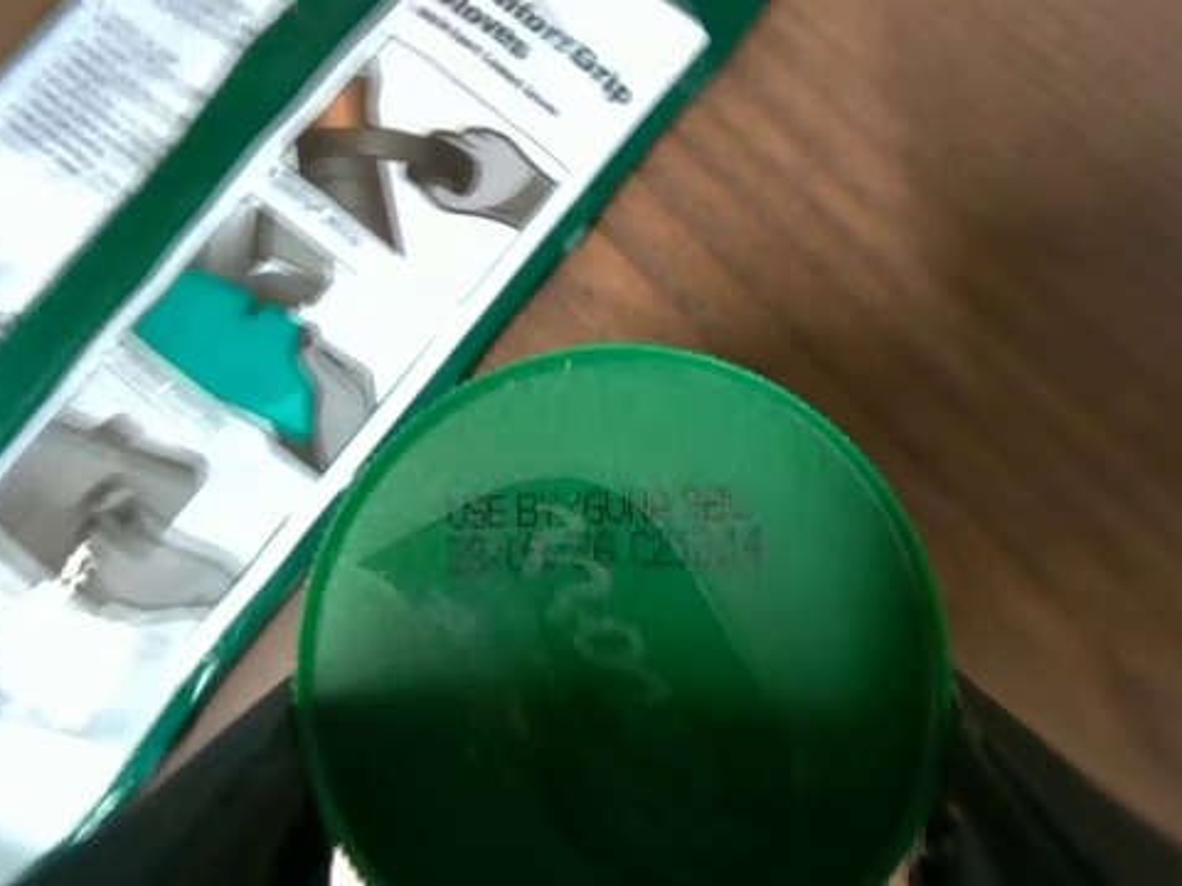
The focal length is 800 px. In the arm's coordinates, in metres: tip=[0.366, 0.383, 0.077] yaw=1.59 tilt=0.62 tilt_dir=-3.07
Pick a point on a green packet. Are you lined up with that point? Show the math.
Green packet: at (222, 232)
Going straight down, the gripper lands at: (604, 732)
Gap right in the image ≈ -0.085 m
Gap up in the image ≈ 0.092 m
Image right, in the arm's axes = (cos(yaw), sin(yaw)) = (cos(1.59), sin(1.59)) = (-0.019, 1.000)
Image up, in the arm's axes = (-sin(yaw), cos(yaw)) = (-1.000, -0.019)
Move = gap right × image right + gap up × image up = -0.085 × (-0.019, 1.000) + 0.092 × (-1.000, -0.019) = (-0.090, -0.087) m
Goal = tip + move = (0.366, 0.383) + (-0.090, -0.087) = (0.276, 0.296) m
Distance to move = √((-0.090)² + (-0.087)²) = 0.125 m
Lined up (within 0.02 m)? 0.125 ≥ 0.02, so no
